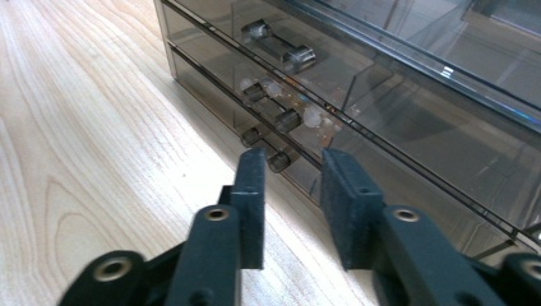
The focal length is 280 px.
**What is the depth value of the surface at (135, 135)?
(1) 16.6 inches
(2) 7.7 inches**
(2) 7.7 inches

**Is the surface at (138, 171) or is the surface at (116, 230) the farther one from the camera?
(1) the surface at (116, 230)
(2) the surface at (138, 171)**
(2) the surface at (138, 171)

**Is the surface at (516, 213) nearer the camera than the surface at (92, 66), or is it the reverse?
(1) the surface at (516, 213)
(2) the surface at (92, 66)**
(1) the surface at (516, 213)

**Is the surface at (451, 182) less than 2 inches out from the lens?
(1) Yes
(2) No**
(2) No

